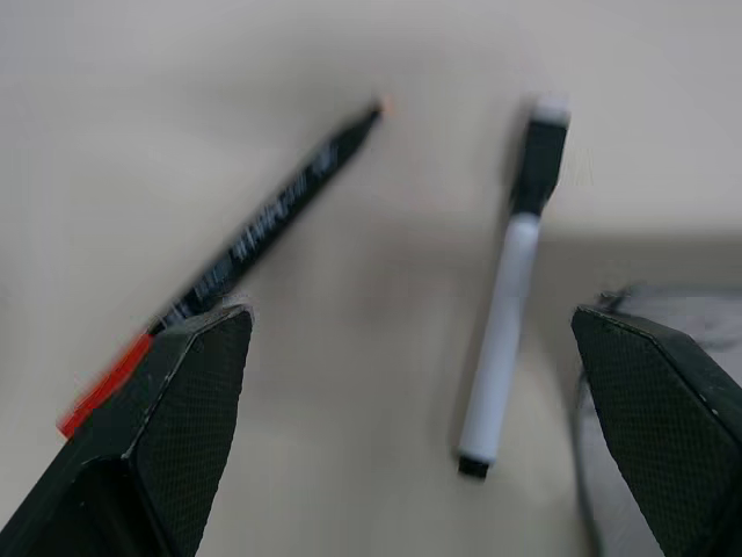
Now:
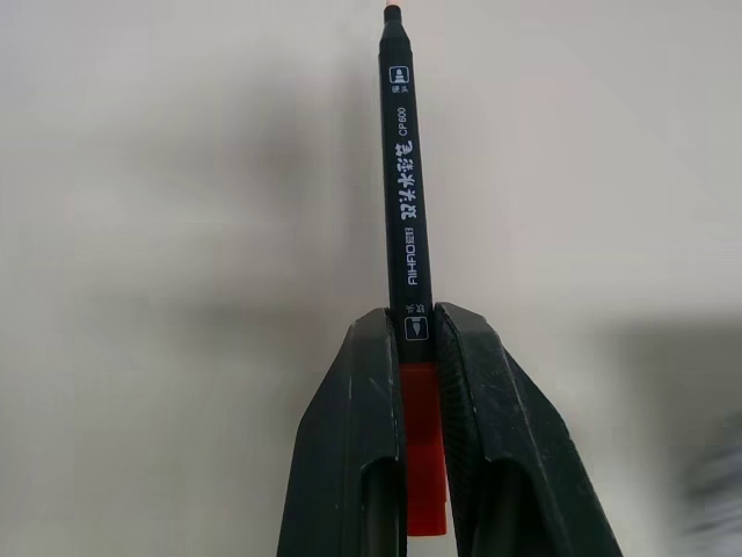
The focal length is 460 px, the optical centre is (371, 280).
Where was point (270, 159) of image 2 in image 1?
[241, 84]
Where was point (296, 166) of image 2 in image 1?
[263, 91]
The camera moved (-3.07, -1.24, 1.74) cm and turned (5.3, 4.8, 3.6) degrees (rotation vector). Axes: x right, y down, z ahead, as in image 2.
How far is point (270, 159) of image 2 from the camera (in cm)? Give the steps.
In image 1: (241, 84)
Lens distortion: small
With the camera's turn undone = (241, 84) rotated by (-5.3, -4.8, -3.6) degrees = (193, 137)
Parallax in x = 193 − 270 = -77 px
Pixels from centre = 193 − 371 = -178 px
Depth = (focal length × move right − pixels from centre × move ahead) / parallax = (460 × (-3.07) − (-178) × 1.74) / (-77) = (-1412.2 − (-309.72)) / (-77) = -1102.48 / (-77) = 14.3 cm
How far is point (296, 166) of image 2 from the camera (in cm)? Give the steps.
In image 1: (263, 91)
Lens distortion: small
With the camera's turn undone = (263, 91) rotated by (-5.3, -4.8, -3.6) degrees = (215, 143)
Parallax in x = 215 − 296 = -81 px
Pixels from centre = 215 − 371 = -156 px
Depth = (focal length × move right − pixels from centre × move ahead) / parallax = (460 × (-3.07) − (-156) × 1.74) / (-81) = (-1412.2 − (-271.44)) / (-81) = -1140.76 / (-81) = 14.1 cm
